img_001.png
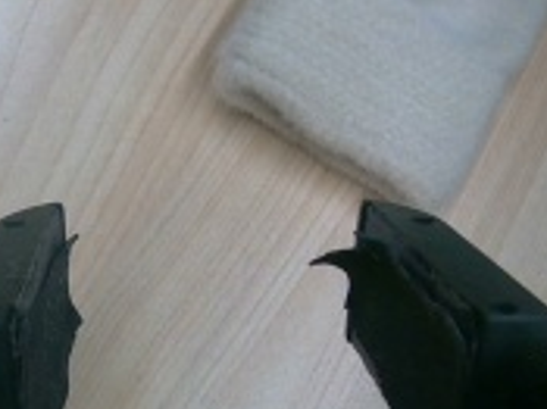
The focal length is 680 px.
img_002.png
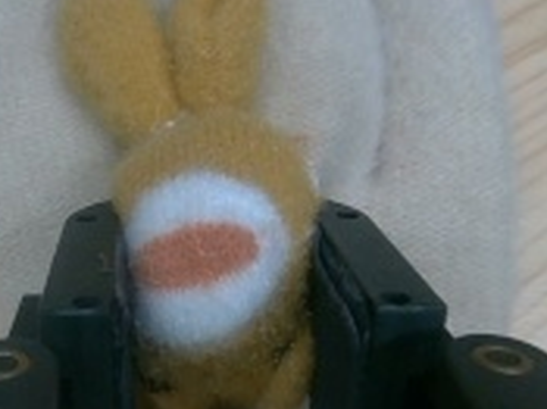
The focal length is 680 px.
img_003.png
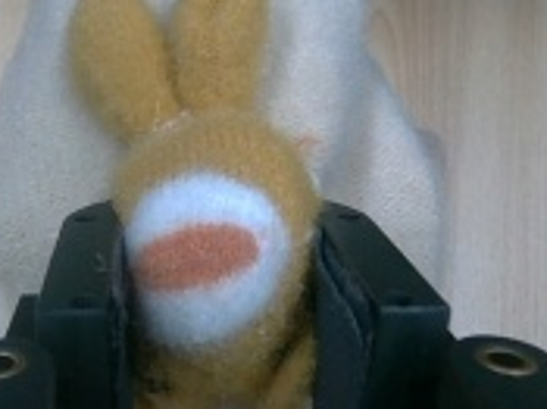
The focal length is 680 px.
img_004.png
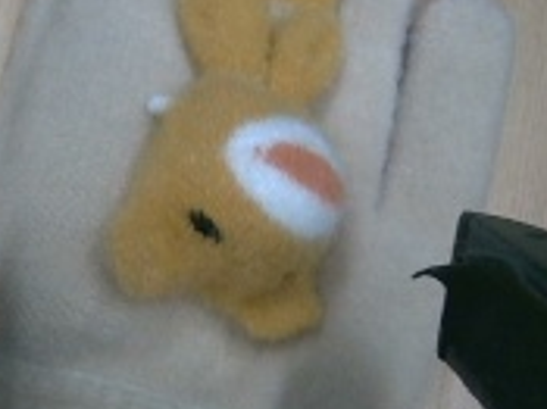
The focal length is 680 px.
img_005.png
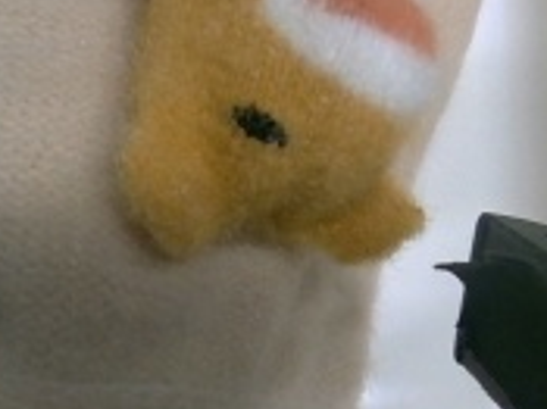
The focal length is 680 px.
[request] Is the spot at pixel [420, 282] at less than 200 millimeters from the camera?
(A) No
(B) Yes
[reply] (B)
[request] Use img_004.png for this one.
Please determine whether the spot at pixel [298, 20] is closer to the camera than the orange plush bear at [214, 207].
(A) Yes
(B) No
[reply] (B)
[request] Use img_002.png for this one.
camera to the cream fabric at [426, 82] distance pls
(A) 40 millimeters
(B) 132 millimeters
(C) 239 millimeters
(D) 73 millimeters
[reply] (B)
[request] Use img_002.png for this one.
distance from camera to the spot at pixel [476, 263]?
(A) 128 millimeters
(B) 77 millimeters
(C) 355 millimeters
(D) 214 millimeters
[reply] (A)
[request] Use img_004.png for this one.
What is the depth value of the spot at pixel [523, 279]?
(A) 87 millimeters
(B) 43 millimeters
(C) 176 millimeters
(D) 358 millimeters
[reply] (A)
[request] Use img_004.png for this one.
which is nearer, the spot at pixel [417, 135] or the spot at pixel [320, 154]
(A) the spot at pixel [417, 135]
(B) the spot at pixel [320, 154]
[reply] (B)
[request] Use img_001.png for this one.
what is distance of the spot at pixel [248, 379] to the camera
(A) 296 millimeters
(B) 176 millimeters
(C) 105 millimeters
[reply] (B)
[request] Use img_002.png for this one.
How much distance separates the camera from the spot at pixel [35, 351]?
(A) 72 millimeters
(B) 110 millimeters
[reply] (A)
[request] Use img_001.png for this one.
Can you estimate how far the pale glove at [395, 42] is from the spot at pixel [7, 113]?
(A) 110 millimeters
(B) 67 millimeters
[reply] (A)
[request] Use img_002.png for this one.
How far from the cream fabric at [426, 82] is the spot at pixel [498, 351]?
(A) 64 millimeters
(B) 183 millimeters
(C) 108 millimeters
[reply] (A)
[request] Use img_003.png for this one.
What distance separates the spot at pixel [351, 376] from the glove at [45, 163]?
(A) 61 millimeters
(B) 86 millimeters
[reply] (B)
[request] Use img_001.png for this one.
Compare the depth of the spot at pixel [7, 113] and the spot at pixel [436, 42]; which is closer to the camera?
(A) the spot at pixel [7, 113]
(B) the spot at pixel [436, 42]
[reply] (A)
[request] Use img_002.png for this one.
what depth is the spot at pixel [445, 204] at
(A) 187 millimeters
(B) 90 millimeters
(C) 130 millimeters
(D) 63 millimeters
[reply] (C)
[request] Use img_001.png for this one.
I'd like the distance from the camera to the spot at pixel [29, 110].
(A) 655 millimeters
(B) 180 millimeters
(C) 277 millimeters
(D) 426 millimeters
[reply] (B)
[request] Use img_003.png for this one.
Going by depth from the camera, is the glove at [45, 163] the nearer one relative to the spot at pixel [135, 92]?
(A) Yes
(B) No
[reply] (B)
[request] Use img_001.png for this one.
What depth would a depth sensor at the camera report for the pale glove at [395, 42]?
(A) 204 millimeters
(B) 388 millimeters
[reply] (A)
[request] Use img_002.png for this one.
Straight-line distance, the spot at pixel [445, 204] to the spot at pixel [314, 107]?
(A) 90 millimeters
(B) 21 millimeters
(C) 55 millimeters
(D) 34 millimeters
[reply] (D)
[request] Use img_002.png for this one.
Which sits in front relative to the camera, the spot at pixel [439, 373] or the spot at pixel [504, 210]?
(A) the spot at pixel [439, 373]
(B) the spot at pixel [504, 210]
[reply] (A)
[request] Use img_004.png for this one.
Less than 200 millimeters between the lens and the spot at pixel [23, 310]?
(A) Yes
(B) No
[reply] (A)
